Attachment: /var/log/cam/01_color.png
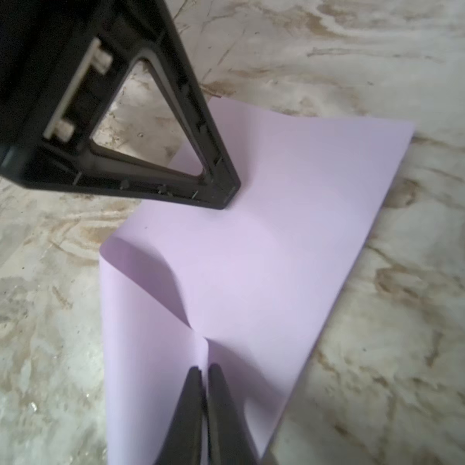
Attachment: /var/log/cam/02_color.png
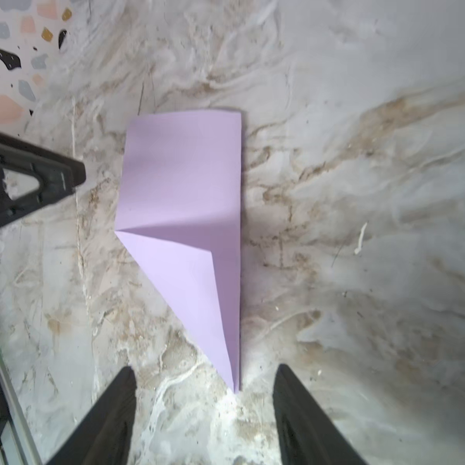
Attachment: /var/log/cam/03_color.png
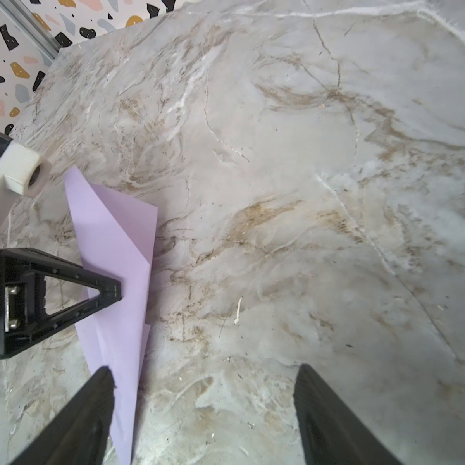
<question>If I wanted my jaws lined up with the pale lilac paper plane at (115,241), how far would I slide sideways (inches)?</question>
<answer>Around 2.8 inches left.</answer>
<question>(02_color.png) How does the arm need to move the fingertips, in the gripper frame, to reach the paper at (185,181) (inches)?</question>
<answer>I'd say 0.5 inches left, 1.0 inches up and 5.8 inches forward.</answer>
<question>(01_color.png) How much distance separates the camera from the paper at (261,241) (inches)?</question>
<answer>Roughly 4.3 inches from the viewpoint.</answer>
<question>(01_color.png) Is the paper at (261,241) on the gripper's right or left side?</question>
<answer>Going by the photo, right.</answer>
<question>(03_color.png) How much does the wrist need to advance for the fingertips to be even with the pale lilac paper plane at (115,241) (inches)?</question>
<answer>Approximately 5.0 inches.</answer>
